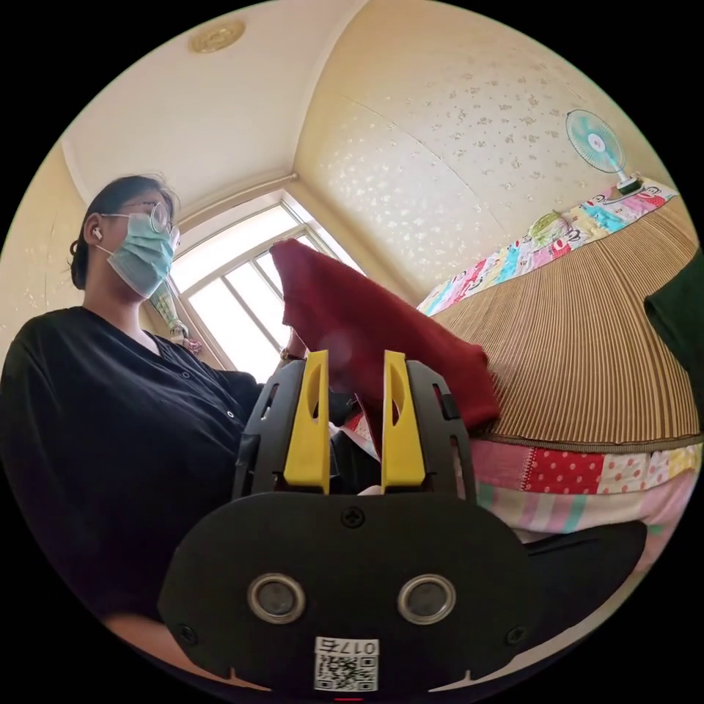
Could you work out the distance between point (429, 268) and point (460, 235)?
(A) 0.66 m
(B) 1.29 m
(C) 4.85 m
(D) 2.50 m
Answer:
A
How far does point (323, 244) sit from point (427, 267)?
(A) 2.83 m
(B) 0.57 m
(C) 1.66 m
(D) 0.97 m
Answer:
C
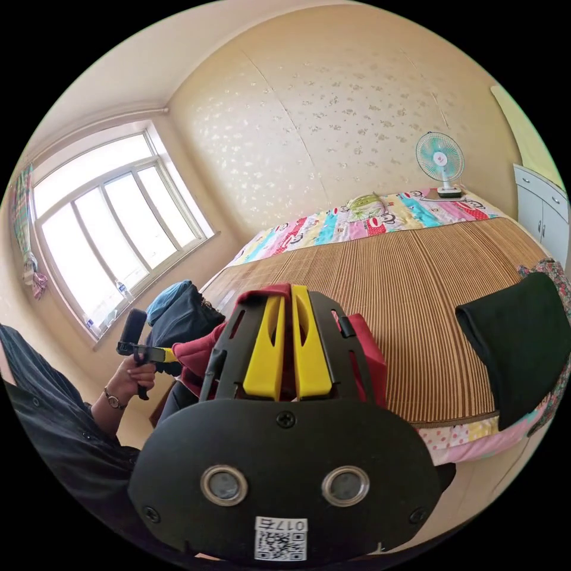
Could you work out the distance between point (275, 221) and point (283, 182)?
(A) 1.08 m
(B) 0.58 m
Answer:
B
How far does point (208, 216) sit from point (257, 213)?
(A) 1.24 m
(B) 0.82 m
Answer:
B
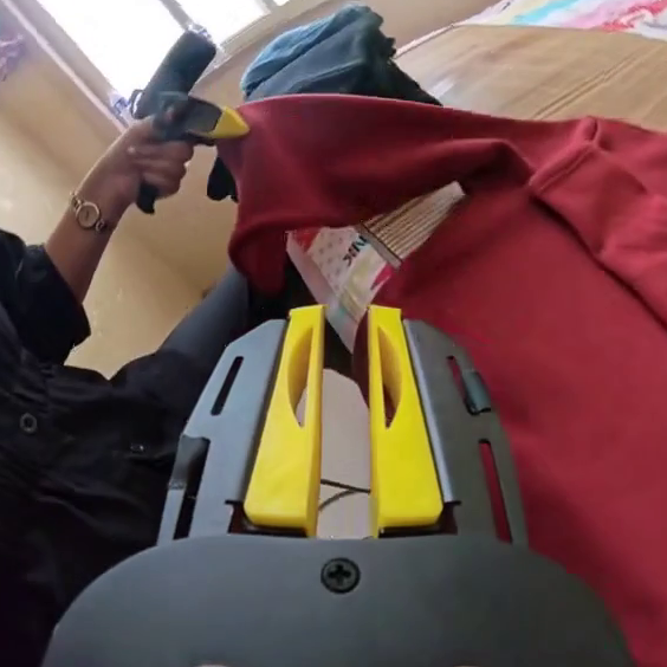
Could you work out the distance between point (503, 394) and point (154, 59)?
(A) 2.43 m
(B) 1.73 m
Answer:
A
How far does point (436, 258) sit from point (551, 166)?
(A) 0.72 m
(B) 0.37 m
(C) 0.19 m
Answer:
C
